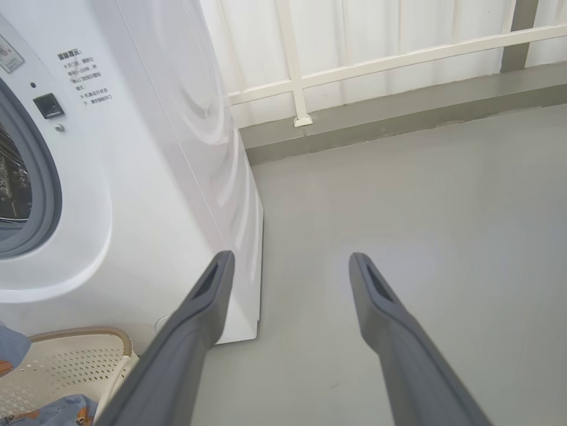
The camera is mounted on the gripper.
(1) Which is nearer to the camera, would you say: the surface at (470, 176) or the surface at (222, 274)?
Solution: surface at (222, 274)
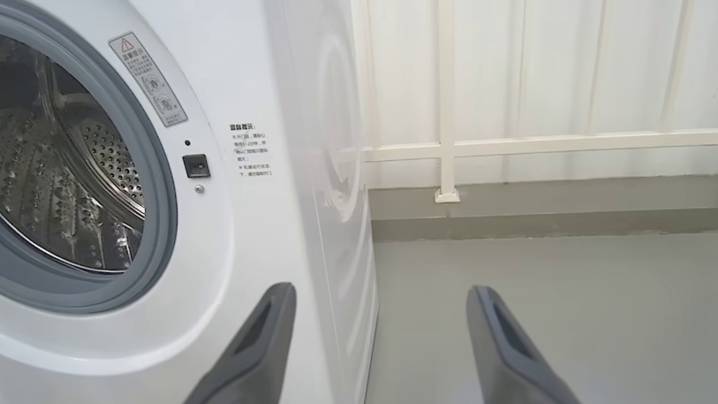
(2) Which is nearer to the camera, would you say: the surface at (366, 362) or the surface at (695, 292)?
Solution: surface at (366, 362)
